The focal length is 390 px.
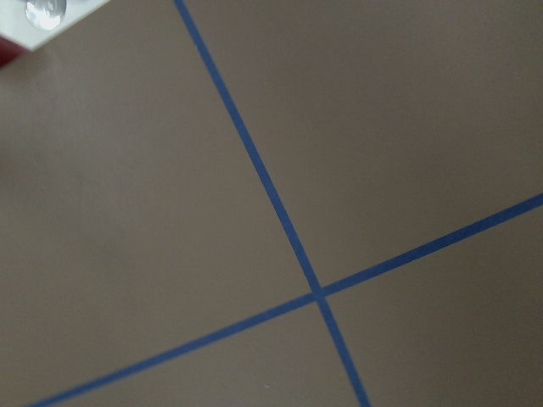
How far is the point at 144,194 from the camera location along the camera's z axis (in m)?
0.449

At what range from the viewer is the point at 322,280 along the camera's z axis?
0.406 metres

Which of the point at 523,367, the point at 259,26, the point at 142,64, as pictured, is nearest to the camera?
the point at 523,367

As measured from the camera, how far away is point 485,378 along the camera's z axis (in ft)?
1.225

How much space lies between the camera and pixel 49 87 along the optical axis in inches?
18.75

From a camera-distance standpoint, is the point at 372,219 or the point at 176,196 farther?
the point at 176,196

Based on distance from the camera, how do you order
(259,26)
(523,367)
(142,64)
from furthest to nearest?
(142,64)
(259,26)
(523,367)

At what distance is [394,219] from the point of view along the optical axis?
391mm

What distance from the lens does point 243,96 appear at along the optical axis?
424mm

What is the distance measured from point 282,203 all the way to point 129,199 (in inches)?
7.04

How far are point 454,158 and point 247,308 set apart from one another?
10.17 inches

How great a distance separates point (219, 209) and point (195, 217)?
0.029m

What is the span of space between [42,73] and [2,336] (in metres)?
0.330

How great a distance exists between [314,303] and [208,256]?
0.125 m

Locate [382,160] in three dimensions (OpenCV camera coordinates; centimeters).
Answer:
(11.0, -4.4, 39.3)

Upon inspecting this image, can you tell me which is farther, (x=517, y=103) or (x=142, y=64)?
(x=142, y=64)

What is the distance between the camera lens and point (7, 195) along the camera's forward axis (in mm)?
489

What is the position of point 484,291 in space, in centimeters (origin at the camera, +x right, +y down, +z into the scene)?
(20.2, 8.2, 37.4)

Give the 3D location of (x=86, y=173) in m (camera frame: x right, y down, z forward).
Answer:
(-0.218, -0.038, 0.465)

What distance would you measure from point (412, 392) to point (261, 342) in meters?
0.158

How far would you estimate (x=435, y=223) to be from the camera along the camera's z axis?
0.383 meters

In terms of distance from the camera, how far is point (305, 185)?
41.0 cm

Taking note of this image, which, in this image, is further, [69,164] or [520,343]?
[69,164]
